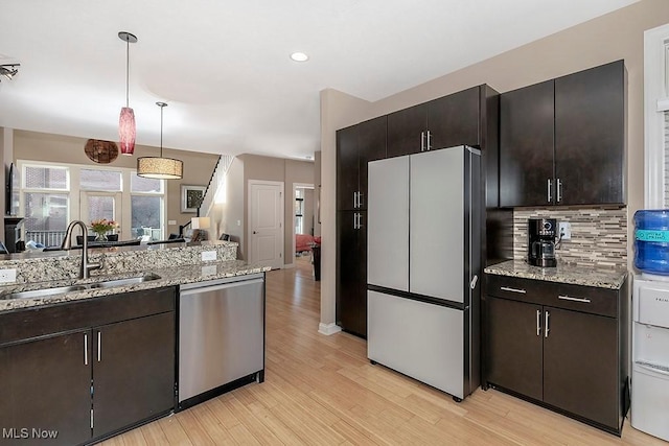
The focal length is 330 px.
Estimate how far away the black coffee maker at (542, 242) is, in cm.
251.6
